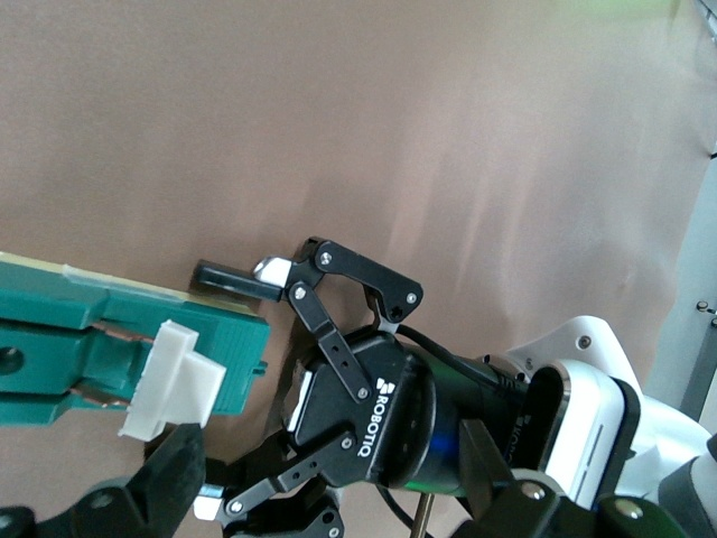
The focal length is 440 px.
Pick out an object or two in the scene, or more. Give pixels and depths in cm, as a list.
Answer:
- white lever [168,387]: 14.3 cm

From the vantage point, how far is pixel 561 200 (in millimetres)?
361

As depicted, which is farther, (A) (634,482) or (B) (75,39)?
(A) (634,482)

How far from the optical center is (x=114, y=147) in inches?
6.64

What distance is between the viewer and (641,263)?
0.483 metres

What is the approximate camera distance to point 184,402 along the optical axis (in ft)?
0.478

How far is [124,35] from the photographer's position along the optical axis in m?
0.162

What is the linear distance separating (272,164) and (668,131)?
448 millimetres

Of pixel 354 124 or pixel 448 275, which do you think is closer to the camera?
pixel 354 124

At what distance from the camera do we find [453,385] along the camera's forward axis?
0.209 metres

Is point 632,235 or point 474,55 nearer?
point 474,55

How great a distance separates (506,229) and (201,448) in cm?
26.0

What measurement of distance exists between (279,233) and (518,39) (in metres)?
0.211

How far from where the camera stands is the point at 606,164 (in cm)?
39.2

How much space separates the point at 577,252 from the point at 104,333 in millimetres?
381

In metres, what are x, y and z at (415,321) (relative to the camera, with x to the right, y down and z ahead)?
(0.036, 0.034, 0.290)

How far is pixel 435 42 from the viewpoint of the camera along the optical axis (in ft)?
0.814

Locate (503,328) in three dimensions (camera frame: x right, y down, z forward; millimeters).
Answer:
(116, 47, 353)
